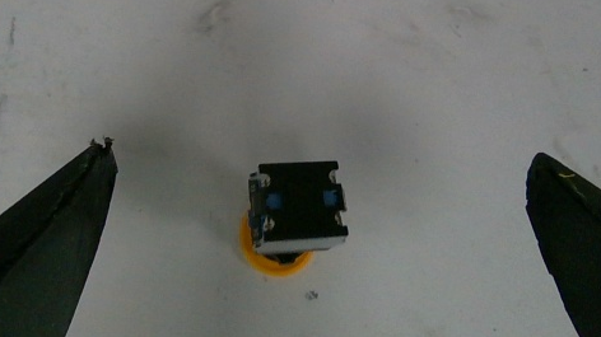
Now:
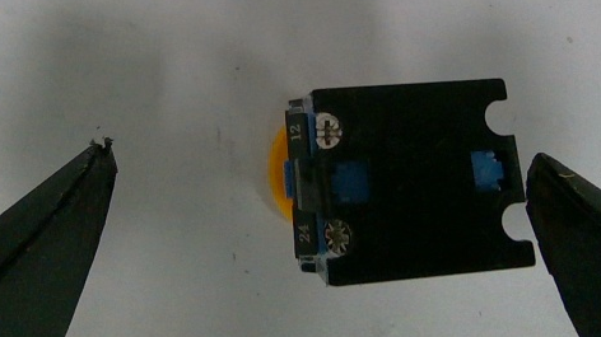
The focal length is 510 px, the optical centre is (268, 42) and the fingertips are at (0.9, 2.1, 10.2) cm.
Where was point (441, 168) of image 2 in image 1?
[312, 197]
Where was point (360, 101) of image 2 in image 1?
[278, 168]
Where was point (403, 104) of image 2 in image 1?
[295, 170]
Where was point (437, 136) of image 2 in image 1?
[310, 184]
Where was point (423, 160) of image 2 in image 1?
[304, 193]
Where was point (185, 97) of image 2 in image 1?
[191, 192]
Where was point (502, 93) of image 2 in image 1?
[336, 166]
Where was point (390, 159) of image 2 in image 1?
[290, 192]
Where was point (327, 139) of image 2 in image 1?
[265, 183]
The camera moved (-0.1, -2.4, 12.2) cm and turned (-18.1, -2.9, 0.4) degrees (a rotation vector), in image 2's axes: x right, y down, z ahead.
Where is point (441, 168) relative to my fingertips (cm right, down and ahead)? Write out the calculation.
Match in image 1: (312, 197)
Lens distortion: small
With the camera's turn undone = (312, 197) rotated by (18.1, 2.9, -0.4) degrees = (336, 31)
Shift in y = 31 - 168 = -137 px
Pixels from centre = 31 - 42 = -11 px
Depth = (focal length * move down - pixels from centre * move ahead) / shift = (510 * (-2.4) - (-11) * 12.2) / (-137) = (-1224 - (-134.2)) / (-137) = -1089.8 / (-137) = 8.0 cm
Right of the camera = (x - centre x) * depth / focal length = (441 - 268) * 8.0 / 510 = 2.7 cm
Down from the camera = (y - centre y) * depth / focal length = (168 - 42) * 8.0 / 510 = 2.0 cm
Offset = (right, down, depth) - fingertips = (2.7, 2.0, 8.0) - (0.9, 2.1, 10.2) = (1.8, -0.1, -2.2) cm
Between the fingers? maybe
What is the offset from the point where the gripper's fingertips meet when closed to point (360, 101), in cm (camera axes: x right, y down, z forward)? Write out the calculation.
Match in image 1: (278, 168)
Lens distortion: small
With the camera's turn undone = (278, 168) rotated by (18.1, 2.9, -0.4) degrees = (304, 4)
Shift in y = 4 - 101 = -97 px
Pixels from centre = 4 - 42 = -38 px
Depth = (focal length * move down - pixels from centre * move ahead) / shift = (510 * (-2.4) - (-38) * 12.2) / (-97) = (-1224 - (-463.6)) / (-97) = -760.4 / (-97) = 7.8 cm
Right of the camera = (x - centre x) * depth / focal length = (360 - 268) * 7.8 / 510 = 1.4 cm
Down from the camera = (y - centre y) * depth / focal length = (101 - 42) * 7.8 / 510 = 0.9 cm
Offset = (right, down, depth) - fingertips = (1.4, 0.9, 7.8) - (0.9, 2.1, 10.2) = (0.5, -1.2, -2.4) cm
Between the fingers? no
